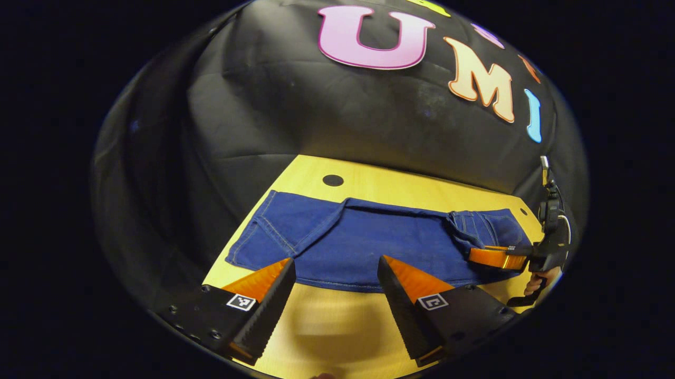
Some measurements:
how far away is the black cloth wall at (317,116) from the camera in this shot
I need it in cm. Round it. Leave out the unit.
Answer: 43
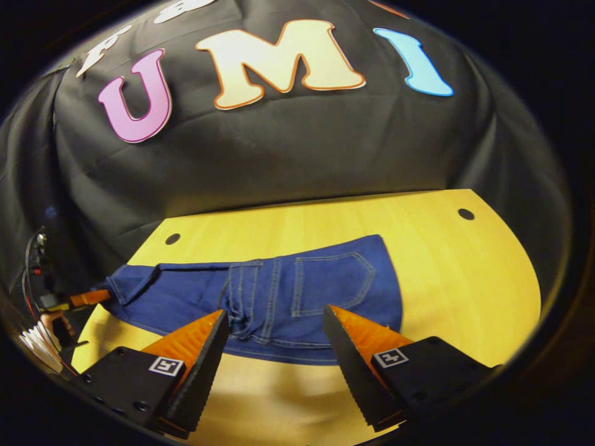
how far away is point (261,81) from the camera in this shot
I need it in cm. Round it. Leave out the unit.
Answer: 34
